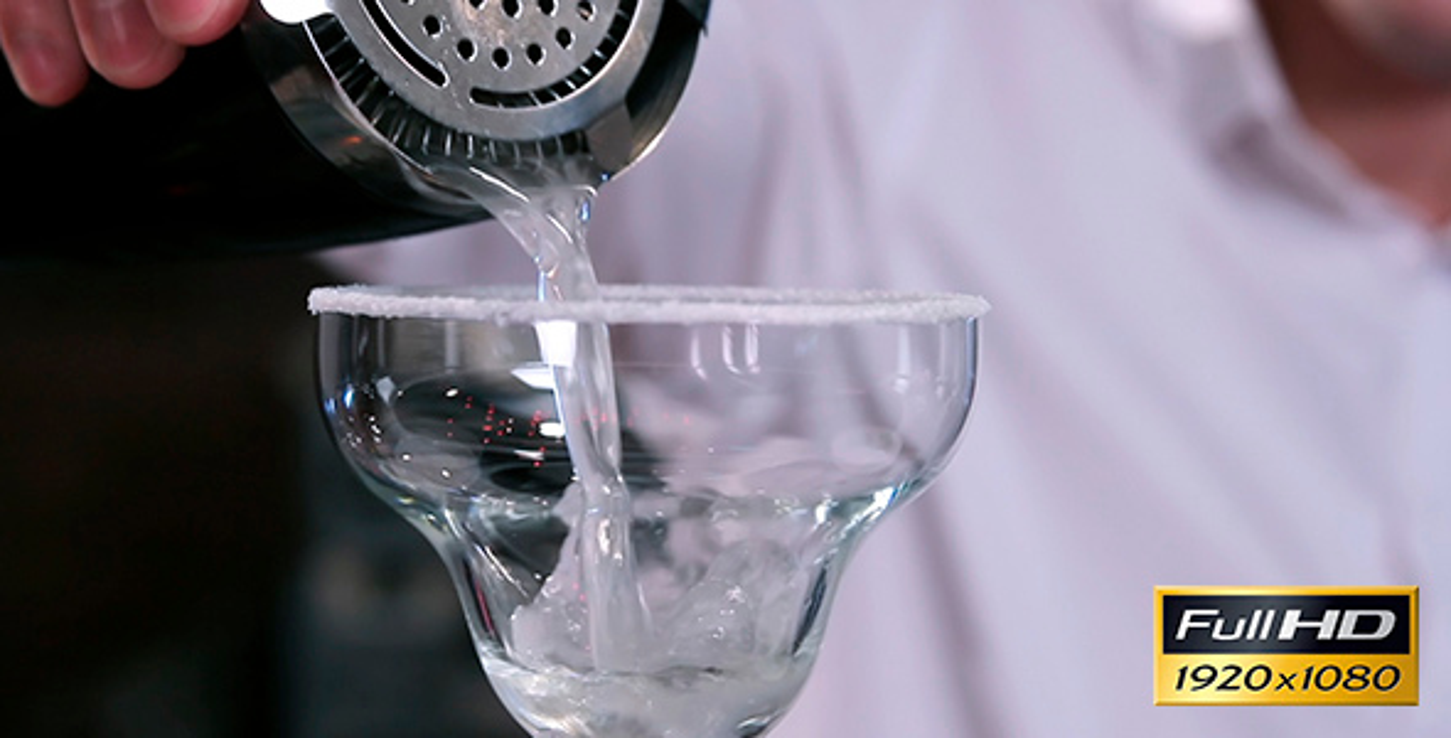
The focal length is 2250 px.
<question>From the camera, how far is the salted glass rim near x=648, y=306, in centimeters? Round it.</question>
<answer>36 cm.</answer>
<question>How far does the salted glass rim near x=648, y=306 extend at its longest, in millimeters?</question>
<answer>115 mm.</answer>
